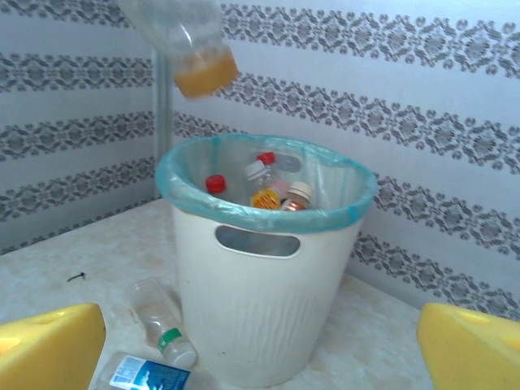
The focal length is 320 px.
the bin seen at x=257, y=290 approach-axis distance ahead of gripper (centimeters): 20.9
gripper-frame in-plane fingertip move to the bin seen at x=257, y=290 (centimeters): left 0.3, down 17.6
